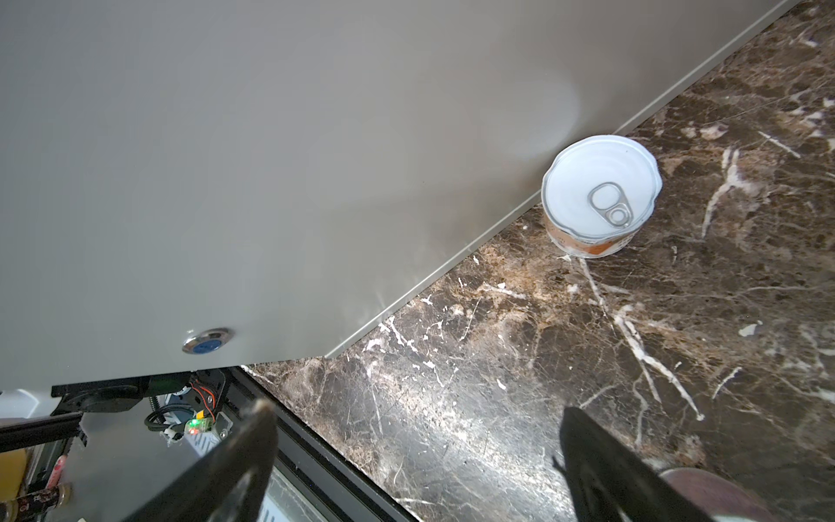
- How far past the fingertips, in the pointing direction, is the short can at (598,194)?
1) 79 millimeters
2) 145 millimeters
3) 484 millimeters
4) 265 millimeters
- 2
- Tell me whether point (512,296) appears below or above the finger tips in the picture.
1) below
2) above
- 2
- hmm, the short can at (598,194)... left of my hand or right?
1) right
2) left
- 1
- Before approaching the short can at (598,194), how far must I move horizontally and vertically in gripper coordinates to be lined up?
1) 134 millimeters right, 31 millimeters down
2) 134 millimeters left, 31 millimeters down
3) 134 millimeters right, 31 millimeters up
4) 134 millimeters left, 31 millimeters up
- 3
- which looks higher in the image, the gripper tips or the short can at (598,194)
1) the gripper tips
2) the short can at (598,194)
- 2
